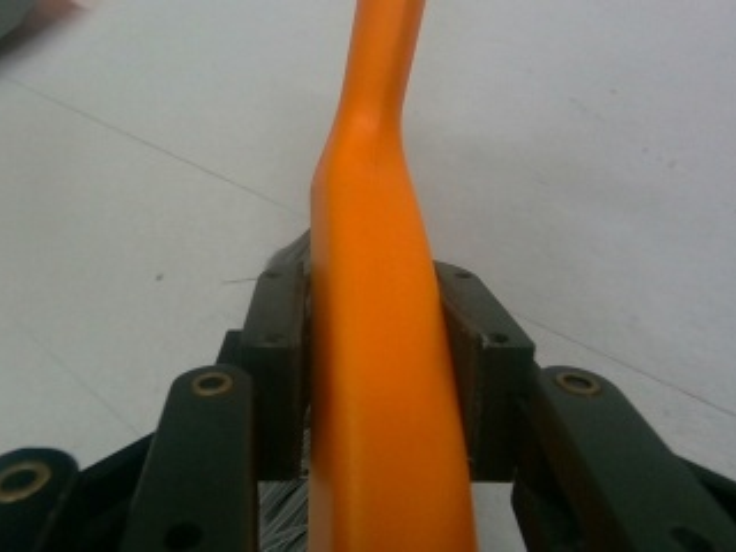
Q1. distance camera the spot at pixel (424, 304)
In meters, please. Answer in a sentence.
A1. Seen from the camera, the spot at pixel (424, 304) lies at a depth of 0.090 m.

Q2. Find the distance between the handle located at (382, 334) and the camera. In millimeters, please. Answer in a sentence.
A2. Looking through the camera, the handle located at (382, 334) is about 85 mm away.

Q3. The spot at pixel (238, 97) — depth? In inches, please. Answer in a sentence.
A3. The depth of the spot at pixel (238, 97) is 8.6 in.

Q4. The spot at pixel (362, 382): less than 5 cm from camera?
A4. no

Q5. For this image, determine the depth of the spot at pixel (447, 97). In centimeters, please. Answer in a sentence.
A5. The camera sees the spot at pixel (447, 97) at a depth of 19.9 cm.

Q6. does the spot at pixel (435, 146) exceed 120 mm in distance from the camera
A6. yes

